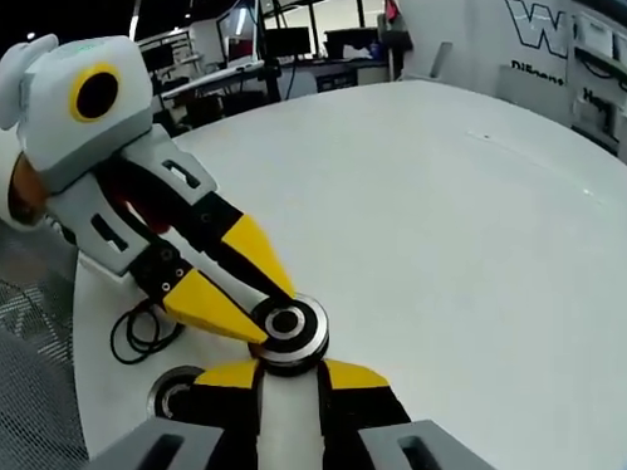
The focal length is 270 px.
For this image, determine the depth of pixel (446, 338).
Roughly 12.6 cm from the viewpoint.
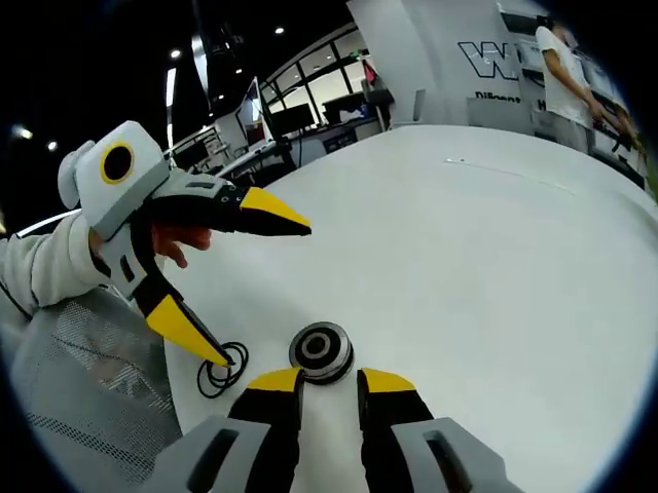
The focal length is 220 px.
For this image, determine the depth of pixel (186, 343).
Roughly 8.8 cm from the viewpoint.
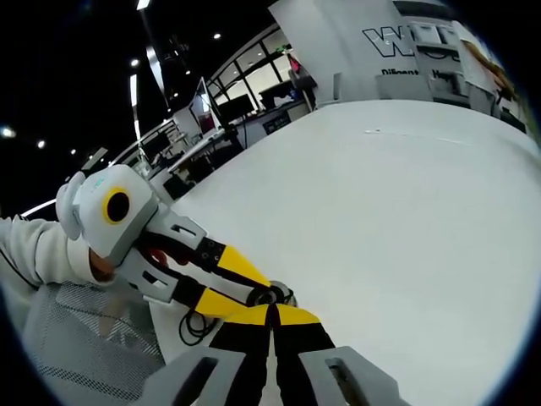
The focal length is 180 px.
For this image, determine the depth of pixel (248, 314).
Roughly 8.5 cm from the viewpoint.
